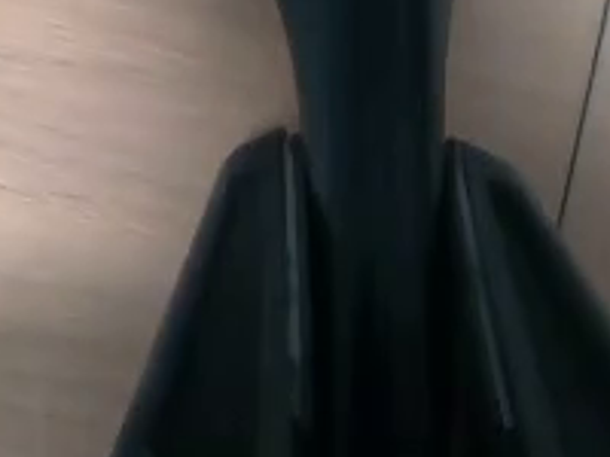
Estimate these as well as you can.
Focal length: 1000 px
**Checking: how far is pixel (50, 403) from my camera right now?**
5.5 in

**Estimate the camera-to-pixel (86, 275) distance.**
5.8 in

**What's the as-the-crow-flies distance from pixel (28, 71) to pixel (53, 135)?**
0.5 in

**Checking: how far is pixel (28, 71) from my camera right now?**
6.2 in

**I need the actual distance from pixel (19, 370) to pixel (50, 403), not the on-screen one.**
0.3 in

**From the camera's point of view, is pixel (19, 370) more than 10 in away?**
no

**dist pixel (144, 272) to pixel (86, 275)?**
0.3 in

